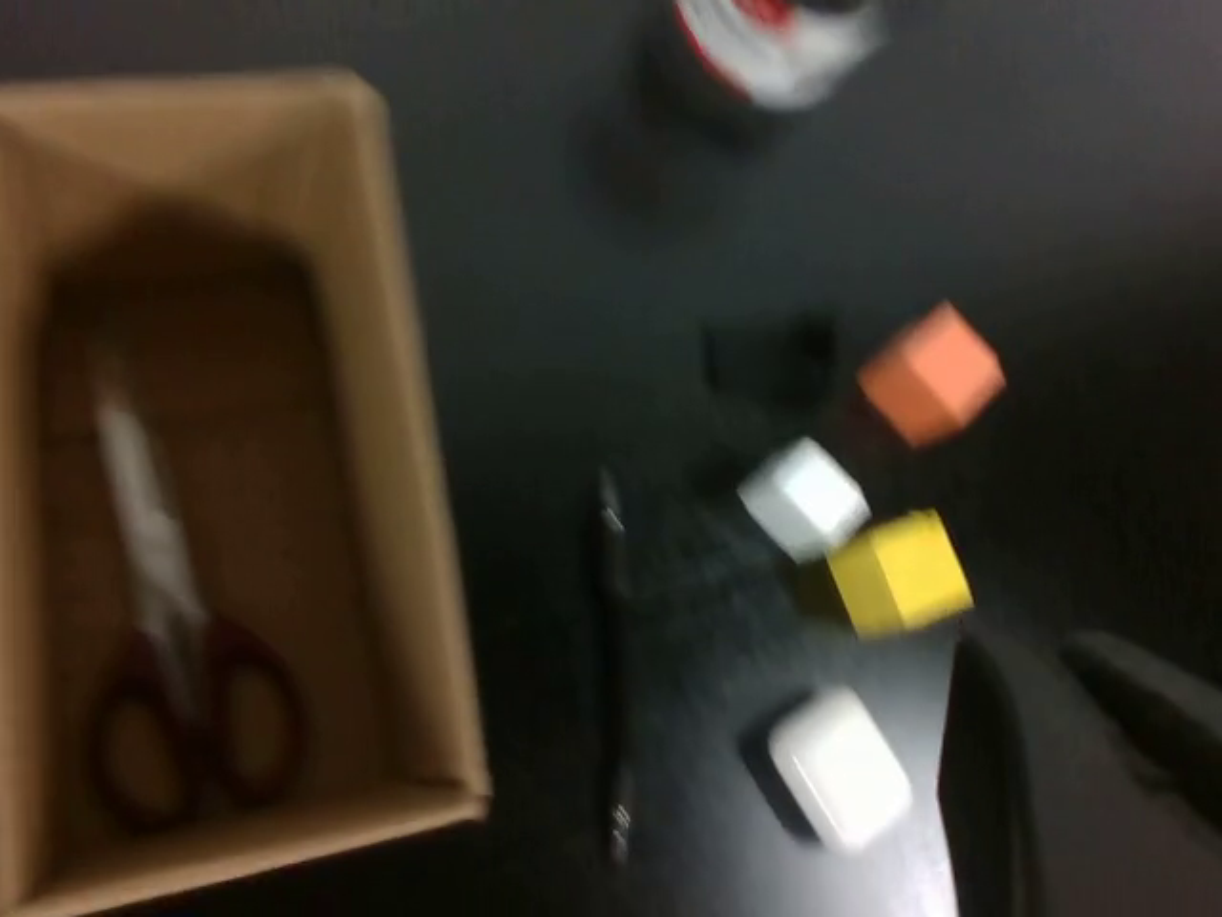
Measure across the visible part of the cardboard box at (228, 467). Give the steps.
Real size ≈ 20.8 cm
Opposite edges: (212, 79), (245, 873)
Size in pixels = sqrt((245 - 212)^2 + (873 - 79)^2) = 795 px
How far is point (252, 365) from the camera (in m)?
0.431
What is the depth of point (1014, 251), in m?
0.562
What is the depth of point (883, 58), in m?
0.571
